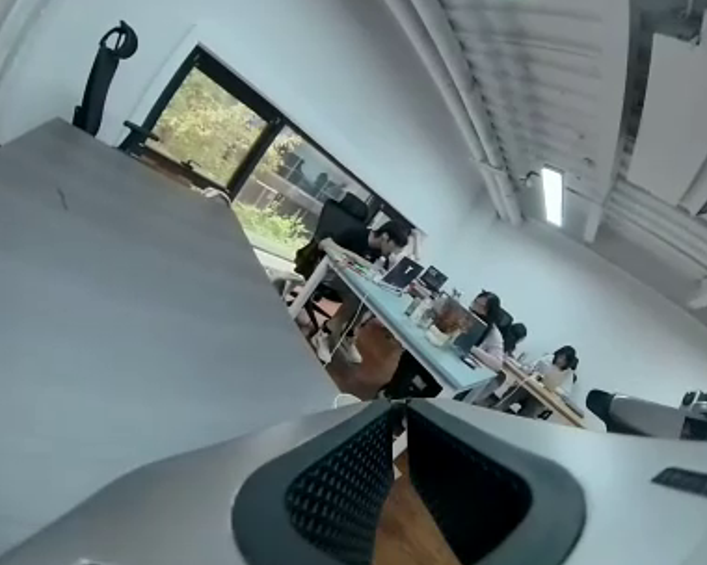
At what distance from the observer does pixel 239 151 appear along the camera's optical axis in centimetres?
225.9

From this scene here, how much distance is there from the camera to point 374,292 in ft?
5.358

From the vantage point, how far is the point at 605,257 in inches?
123.78

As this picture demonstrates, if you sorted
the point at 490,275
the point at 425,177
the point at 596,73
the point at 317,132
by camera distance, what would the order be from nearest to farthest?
the point at 596,73 < the point at 317,132 < the point at 425,177 < the point at 490,275

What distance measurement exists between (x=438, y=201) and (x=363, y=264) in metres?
2.558

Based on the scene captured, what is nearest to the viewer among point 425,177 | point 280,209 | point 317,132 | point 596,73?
point 596,73

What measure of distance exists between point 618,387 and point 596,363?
468 millimetres

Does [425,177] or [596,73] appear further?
[425,177]

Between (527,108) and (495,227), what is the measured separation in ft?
7.375

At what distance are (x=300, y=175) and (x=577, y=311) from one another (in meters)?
4.048

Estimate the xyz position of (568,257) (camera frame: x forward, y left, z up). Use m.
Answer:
(3.489, -3.228, 0.330)

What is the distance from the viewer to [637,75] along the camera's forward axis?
999 mm

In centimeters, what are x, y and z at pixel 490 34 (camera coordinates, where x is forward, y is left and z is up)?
(169.8, -110.8, 214.9)

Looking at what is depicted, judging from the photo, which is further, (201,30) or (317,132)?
(317,132)

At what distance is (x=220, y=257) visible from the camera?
2.633 feet

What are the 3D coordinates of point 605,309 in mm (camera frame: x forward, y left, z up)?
(3029, -3510, -470)

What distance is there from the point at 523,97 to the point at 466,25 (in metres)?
0.943

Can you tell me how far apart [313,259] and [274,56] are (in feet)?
5.358

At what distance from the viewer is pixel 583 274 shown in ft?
10.863

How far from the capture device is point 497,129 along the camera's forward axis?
3022mm

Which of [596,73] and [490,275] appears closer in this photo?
[596,73]

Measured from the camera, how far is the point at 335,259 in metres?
1.781

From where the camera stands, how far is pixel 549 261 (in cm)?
363.8
